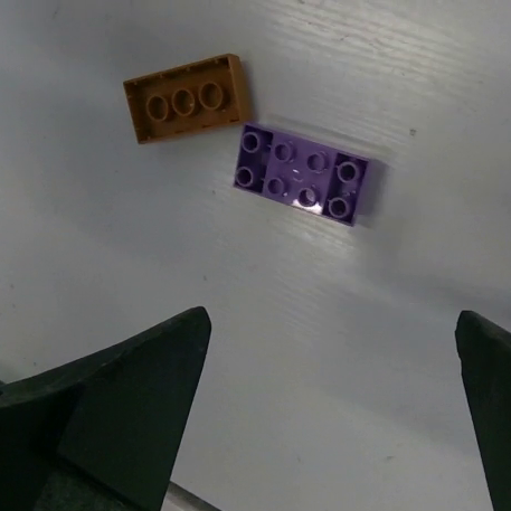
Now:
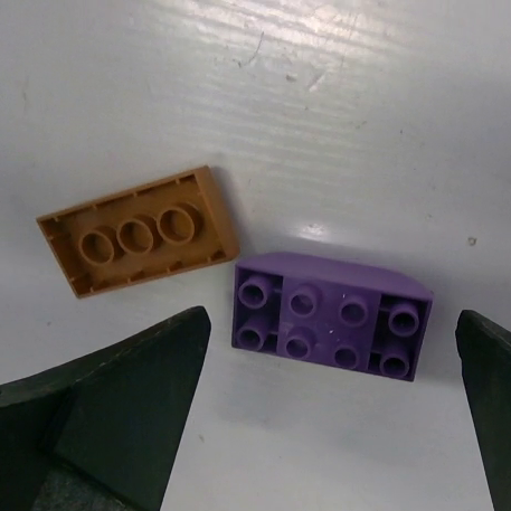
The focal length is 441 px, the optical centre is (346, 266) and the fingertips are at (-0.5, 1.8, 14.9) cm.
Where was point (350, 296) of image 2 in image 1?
[316, 149]
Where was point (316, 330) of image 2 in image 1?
[289, 173]
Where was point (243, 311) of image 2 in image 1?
[243, 155]
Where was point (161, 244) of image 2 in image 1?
[199, 109]
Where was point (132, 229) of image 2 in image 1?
[182, 96]
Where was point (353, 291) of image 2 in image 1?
[319, 148]
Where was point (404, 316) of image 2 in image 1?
[348, 168]
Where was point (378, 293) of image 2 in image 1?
[335, 151]
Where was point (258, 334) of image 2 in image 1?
[250, 173]
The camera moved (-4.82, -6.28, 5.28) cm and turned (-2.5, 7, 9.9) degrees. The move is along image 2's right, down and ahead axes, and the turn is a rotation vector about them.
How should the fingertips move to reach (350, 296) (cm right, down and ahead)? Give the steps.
Same point in image 1: (316, 149)
Lens distortion: small
With the camera's turn undone = (316, 149) rotated by (2.5, -7, -9.9) degrees = (239, 138)
Shift in y = 138 - 296 = -158 px
Pixels from centre = 138 - 266 = -128 px
Depth = (focal length · move down - pixels from centre · move ahead) / shift = (441 · (-6.28) - (-128) · 5.28) / (-158) = (-2769.48 - (-675.84)) / (-158) = -2093.64 / (-158) = 13.3 cm
Right of the camera = (x - centre x) · depth / focal length = (350 - 346) · 13.3 / 441 = 0.1 cm
Down from the camera = (y - centre y) · depth / focal length = (296 - 266) · 13.3 / 441 = 0.9 cm
From the fingertips = (right, down, depth) - fingertips = (0.1, 0.9, 13.3) - (-0.5, 1.8, 14.9) = (0.6, -0.9, -1.6) cm
Between the fingers? no
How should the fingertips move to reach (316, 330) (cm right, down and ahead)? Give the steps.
Same point in image 1: (289, 173)
Lens distortion: small
With the camera's turn undone = (289, 173) rotated by (2.5, -7, -9.9) degrees = (215, 166)
Shift in y = 166 - 330 = -164 px
Pixels from centre = 166 - 266 = -100 px
Depth = (focal length · move down - pixels from centre · move ahead) / shift = (441 · (-6.28) - (-100) · 5.28) / (-164) = (-2769.48 - (-528)) / (-164) = -2241.48 / (-164) = 13.7 cm
Right of the camera = (x - centre x) · depth / focal length = (316 - 346) · 13.7 / 441 = -0.9 cm
Down from the camera = (y - centre y) · depth / focal length = (330 - 266) · 13.7 / 441 = 2.0 cm
From the fingertips = (right, down, depth) - fingertips = (-0.9, 2.0, 13.7) - (-0.5, 1.8, 14.9) = (-0.4, 0.2, -1.2) cm
Between the fingers? yes
